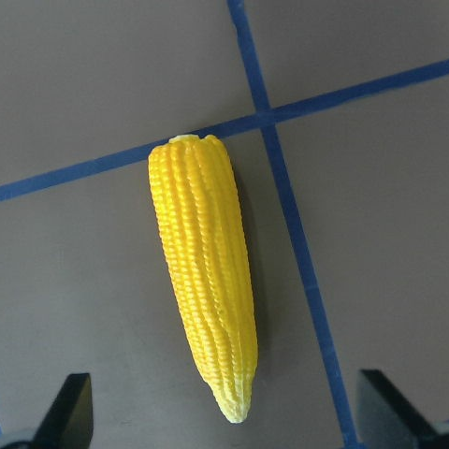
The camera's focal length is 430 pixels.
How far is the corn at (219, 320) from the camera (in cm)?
26.8
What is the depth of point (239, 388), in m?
0.265
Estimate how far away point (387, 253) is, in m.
0.291
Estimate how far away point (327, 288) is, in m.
0.294
